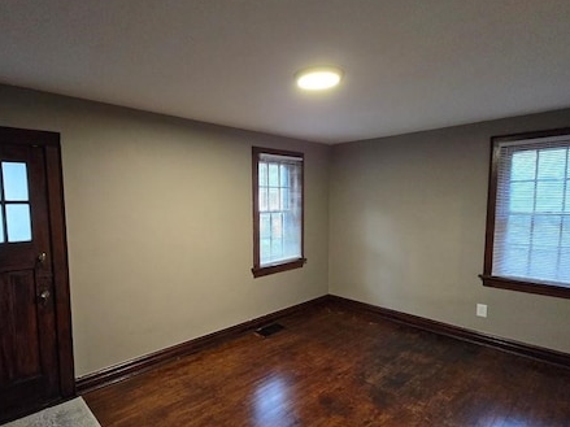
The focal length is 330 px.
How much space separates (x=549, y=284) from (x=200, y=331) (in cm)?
332

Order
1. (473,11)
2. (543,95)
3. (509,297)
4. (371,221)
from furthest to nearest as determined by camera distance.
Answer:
(371,221)
(509,297)
(543,95)
(473,11)

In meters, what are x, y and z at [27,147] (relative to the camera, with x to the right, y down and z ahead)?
(-1.81, -0.46, 2.11)

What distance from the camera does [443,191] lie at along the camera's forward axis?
12.9ft

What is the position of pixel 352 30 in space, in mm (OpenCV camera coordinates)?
(293, -845, 1633)

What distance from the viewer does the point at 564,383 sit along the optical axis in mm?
2923

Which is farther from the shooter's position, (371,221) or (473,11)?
(371,221)

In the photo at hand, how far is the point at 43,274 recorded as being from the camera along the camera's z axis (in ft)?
7.14

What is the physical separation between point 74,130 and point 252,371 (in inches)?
97.1

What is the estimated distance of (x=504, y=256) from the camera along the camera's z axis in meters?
3.55

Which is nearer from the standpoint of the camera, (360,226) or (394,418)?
(394,418)

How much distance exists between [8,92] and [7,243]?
3.35 feet

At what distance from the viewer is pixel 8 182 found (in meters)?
2.02

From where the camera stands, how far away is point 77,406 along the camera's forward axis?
7.15 feet

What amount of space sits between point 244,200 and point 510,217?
2.64 m

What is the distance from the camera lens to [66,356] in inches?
89.1

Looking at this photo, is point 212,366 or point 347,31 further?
point 212,366

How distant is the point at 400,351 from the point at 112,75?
136 inches

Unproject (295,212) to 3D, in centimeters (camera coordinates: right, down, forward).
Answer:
(9, 0, 435)

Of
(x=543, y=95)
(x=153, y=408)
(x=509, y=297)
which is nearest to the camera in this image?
(x=153, y=408)

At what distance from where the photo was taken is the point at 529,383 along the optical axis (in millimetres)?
2901

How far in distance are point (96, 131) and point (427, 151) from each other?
3444mm

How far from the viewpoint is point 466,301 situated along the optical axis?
3.77 meters
